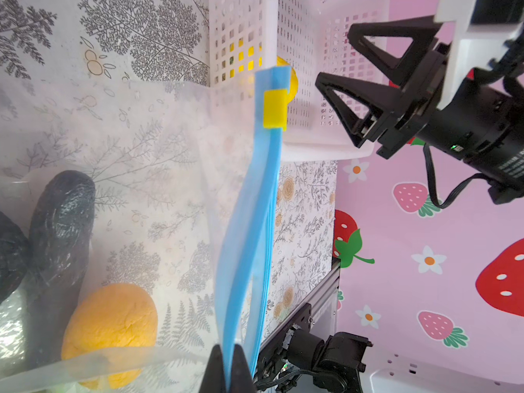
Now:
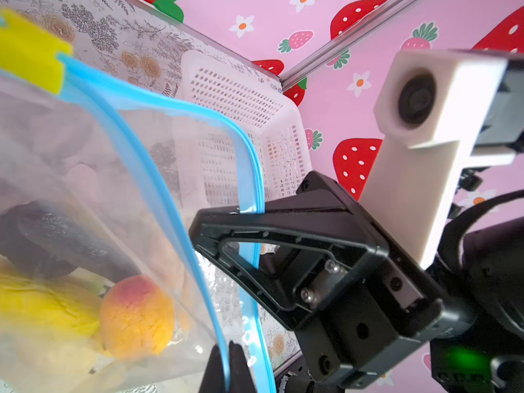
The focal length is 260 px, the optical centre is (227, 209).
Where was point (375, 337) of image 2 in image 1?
moved
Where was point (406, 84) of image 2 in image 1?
moved
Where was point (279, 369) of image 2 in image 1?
[284, 322]
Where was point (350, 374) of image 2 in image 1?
moved
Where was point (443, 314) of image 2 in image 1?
moved
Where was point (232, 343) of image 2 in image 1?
moved
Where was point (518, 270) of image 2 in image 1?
moved
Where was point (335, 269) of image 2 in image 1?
moved
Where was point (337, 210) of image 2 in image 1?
moved
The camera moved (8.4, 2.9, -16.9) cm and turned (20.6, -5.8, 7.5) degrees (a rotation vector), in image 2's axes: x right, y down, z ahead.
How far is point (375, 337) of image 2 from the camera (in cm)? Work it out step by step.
In image 1: it moved, so can't triangulate
Estimated depth ≈ 11.8 cm
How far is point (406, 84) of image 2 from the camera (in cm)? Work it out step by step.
In image 1: it moved, so can't triangulate
Estimated depth ≈ 10.7 cm
